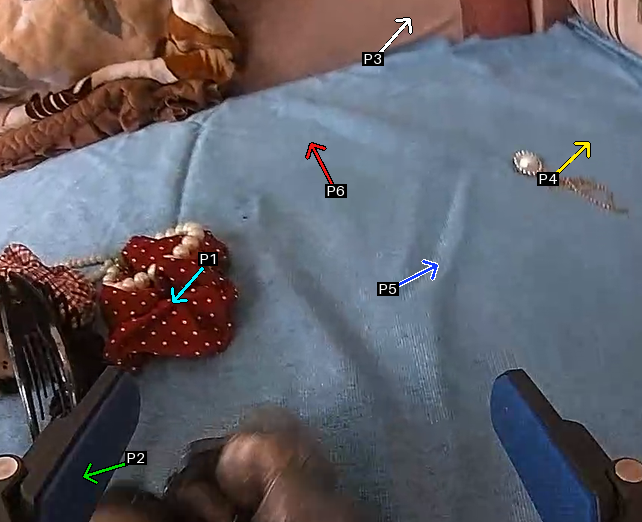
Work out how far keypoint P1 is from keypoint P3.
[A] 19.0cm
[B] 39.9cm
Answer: B
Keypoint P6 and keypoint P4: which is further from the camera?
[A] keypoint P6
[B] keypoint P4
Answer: A
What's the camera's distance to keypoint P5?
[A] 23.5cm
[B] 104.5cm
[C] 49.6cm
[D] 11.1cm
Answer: A
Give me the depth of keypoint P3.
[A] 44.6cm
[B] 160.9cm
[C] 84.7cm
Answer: A
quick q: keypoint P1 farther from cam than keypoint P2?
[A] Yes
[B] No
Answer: A
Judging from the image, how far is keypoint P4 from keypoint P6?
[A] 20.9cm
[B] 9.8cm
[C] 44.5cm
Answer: A
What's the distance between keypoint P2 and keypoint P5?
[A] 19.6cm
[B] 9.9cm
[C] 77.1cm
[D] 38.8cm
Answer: A
